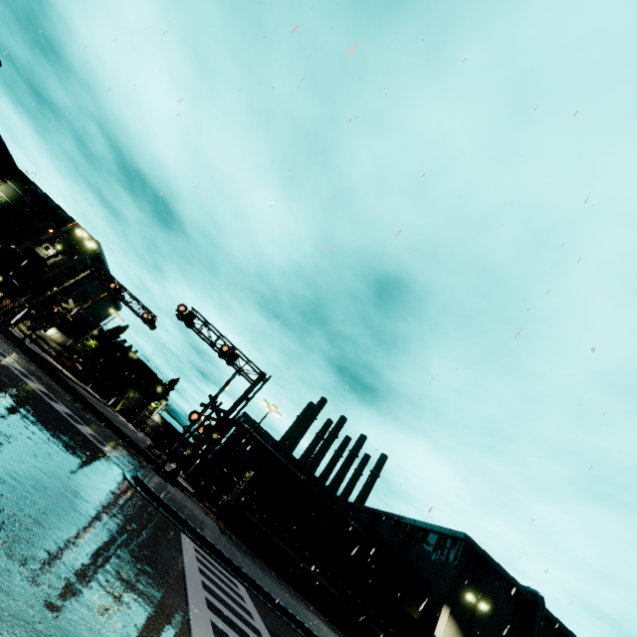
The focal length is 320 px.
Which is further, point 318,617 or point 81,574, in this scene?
point 318,617

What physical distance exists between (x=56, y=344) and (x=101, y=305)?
1374cm

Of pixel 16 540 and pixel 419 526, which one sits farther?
pixel 419 526

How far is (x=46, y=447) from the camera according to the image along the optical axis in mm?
6965

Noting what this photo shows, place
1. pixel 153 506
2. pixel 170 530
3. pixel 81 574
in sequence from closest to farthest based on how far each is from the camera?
pixel 81 574
pixel 170 530
pixel 153 506

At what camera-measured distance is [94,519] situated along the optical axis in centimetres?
548

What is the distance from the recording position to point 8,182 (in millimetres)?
45844

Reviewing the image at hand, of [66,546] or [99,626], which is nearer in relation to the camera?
[99,626]

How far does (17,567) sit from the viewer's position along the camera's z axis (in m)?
2.94

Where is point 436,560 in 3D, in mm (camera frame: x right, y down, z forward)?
(15287, 31412, 41281)

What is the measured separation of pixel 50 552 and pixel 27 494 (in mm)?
1287

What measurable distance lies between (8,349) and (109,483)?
14.3 m

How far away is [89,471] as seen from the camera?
805 centimetres

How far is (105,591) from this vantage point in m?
3.74

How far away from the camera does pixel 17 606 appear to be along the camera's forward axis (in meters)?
2.54

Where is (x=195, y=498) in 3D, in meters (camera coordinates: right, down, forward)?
(-9.43, 13.78, 24.42)

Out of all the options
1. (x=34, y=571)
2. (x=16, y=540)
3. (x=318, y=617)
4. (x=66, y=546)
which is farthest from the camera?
(x=318, y=617)

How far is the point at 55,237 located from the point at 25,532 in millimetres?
56352

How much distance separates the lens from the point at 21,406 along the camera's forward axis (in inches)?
332

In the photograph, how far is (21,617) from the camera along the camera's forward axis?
2.48m

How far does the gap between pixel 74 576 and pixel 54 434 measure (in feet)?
22.1

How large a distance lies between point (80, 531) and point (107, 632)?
2.02m

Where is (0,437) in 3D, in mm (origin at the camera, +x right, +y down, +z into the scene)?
(-5382, 2013, 5391)
